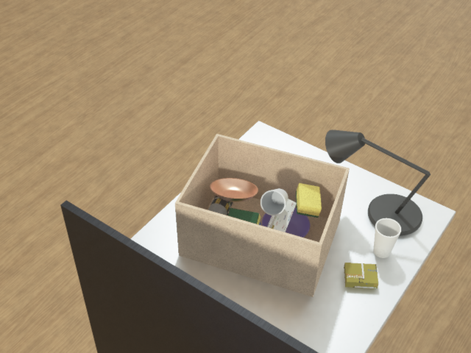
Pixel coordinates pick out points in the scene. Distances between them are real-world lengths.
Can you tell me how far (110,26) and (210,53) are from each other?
0.739 metres

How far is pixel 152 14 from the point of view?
4.505m

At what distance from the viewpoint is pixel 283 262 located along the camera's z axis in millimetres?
1740

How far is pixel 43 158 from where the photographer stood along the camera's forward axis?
3.464 m

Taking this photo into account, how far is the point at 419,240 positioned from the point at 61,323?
156.0cm

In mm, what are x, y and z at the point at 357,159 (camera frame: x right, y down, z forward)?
(646, -92, 3496)

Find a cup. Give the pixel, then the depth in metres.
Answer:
(274, 201), 1.850 metres

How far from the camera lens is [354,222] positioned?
1.993 meters

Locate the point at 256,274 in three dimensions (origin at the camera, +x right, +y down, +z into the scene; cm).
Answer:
(5.8, 27.1, 182.0)

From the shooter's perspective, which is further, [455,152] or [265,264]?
[455,152]

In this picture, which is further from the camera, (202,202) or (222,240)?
(202,202)

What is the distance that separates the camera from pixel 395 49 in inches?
167.01

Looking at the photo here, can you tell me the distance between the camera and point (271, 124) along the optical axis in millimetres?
3689

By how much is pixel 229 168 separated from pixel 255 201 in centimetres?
13.6

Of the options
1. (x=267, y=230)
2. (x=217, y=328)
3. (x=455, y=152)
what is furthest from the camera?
(x=455, y=152)

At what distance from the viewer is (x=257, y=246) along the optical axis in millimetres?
1737

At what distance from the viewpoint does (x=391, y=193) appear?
2060mm

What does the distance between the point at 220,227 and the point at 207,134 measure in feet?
6.308
